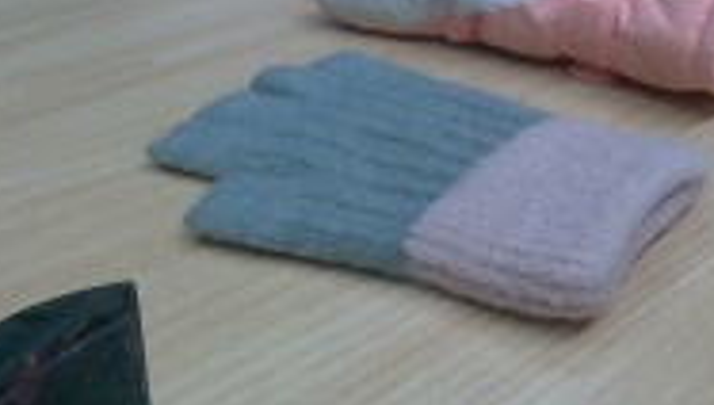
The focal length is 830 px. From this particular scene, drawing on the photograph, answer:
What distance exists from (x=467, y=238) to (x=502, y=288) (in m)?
0.016

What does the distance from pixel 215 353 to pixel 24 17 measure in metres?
0.267

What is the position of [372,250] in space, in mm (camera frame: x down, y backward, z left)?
(12, -213, -4)

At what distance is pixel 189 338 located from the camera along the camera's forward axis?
0.200 m

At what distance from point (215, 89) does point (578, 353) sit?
0.617 feet

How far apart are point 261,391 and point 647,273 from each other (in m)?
0.101

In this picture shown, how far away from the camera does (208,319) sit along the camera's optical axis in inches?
8.11

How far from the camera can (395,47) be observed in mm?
345

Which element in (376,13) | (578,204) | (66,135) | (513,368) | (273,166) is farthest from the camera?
(376,13)

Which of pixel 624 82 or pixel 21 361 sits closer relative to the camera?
pixel 21 361

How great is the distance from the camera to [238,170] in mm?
255

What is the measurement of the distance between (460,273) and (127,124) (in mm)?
150

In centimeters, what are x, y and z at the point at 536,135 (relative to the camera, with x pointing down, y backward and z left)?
(-1.9, -24.1, -5.3)

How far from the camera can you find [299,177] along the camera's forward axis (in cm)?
24.4

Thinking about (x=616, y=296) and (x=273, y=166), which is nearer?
(x=616, y=296)

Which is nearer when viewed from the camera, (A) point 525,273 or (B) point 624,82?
(A) point 525,273

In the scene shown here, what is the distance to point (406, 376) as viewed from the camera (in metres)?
0.182

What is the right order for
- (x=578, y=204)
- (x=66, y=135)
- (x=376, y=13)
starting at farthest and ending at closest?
(x=376, y=13)
(x=66, y=135)
(x=578, y=204)

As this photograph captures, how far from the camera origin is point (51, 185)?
10.58 inches

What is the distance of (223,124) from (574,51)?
0.127 meters

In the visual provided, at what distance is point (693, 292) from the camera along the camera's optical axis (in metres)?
0.198

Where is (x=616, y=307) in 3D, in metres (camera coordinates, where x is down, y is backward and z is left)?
(0.025, -0.196, -0.064)

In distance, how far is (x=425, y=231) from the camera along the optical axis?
8.16 inches
